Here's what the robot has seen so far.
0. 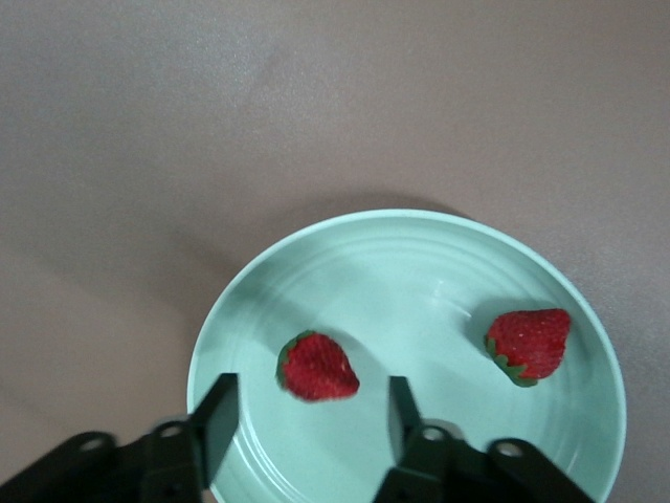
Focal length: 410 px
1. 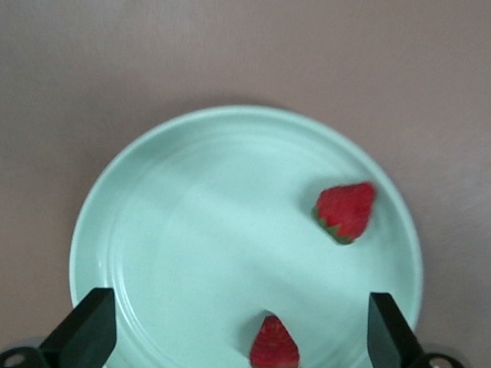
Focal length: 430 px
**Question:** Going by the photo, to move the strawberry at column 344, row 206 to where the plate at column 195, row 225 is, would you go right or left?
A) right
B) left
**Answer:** B

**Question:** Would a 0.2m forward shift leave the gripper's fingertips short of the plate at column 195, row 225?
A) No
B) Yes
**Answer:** A

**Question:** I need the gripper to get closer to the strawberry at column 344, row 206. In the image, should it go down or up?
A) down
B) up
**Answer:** B

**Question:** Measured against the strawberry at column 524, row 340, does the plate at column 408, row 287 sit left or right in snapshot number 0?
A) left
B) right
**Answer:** A

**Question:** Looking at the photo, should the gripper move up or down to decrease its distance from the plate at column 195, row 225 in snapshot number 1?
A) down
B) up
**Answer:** B

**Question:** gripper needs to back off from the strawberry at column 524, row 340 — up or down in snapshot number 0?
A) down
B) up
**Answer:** A

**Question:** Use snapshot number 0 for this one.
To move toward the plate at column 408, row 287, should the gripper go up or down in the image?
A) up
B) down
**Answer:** A

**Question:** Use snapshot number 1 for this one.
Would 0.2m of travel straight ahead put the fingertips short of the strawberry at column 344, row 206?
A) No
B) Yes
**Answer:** A

